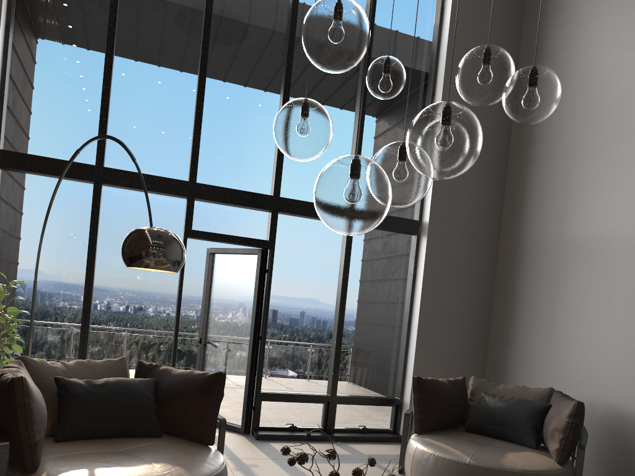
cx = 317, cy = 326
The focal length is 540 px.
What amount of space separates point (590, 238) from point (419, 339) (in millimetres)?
1977

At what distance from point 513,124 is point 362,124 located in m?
1.83

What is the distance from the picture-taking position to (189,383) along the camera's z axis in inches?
147

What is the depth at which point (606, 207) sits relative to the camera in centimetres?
494

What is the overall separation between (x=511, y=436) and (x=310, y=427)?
2216 millimetres

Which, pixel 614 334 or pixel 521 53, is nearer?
pixel 614 334

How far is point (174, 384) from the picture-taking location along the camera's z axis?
3.76 metres

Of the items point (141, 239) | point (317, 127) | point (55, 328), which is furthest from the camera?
point (55, 328)

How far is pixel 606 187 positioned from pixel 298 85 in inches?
126

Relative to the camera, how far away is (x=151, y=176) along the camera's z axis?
5213 millimetres

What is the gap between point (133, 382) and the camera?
145 inches

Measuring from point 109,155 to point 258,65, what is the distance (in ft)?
5.85

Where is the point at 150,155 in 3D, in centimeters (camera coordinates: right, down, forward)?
(-163, -167, 530)

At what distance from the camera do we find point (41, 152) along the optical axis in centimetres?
499

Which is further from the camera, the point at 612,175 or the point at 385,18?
the point at 385,18

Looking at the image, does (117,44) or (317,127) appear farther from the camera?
(117,44)

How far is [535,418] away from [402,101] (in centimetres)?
377

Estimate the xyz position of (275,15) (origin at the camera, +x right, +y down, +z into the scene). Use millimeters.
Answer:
(-433, -3223, 5619)

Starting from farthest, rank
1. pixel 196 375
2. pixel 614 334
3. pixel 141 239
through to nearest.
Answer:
pixel 614 334 → pixel 196 375 → pixel 141 239

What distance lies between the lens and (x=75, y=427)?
3.36 metres

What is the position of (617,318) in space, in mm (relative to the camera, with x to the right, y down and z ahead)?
(2614, -65, 4722)

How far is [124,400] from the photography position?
11.7 feet

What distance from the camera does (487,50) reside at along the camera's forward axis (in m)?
2.00
